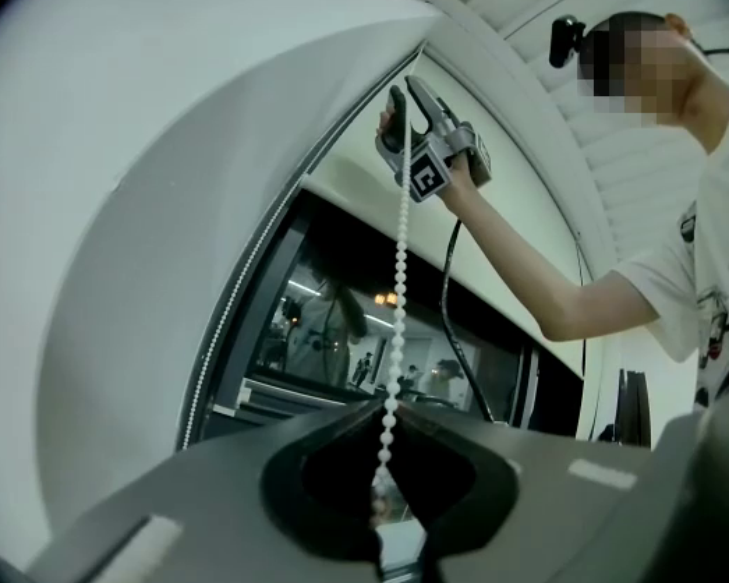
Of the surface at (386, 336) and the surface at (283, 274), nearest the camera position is the surface at (283, 274).
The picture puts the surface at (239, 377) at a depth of 10.5 in.
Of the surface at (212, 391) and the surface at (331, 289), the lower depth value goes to the surface at (212, 391).
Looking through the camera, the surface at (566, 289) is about 9.4 in away.
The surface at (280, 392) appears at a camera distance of 11.8 in.
